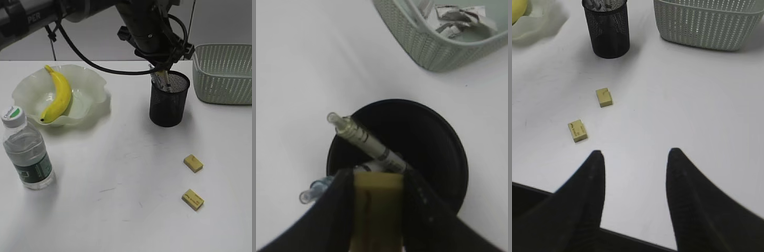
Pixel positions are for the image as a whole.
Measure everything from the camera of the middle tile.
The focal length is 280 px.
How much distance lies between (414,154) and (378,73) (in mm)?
117

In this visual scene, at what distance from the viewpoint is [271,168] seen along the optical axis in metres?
0.267

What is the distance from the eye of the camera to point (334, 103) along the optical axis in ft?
0.930

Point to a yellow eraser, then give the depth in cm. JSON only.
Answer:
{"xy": [377, 218], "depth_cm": 10.5}

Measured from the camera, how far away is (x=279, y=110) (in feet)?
0.912

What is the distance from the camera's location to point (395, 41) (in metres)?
0.300

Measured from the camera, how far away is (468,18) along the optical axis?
0.245 meters

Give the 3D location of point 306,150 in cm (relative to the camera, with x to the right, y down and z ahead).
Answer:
(-7.2, 2.4, 27.3)

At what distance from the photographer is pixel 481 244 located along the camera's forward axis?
0.232 feet

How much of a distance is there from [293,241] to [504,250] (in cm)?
25.6

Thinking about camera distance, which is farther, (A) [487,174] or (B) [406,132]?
(A) [487,174]

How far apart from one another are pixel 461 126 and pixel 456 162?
9.8cm

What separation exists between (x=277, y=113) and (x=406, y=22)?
0.151 metres

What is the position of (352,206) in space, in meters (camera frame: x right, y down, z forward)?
(-0.011, 0.030, 0.107)

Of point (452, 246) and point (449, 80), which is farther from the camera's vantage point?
point (449, 80)

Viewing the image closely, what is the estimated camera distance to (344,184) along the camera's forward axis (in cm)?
10.2

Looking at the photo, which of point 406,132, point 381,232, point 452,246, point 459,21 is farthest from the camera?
point 459,21

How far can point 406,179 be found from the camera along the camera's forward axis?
10.8 cm
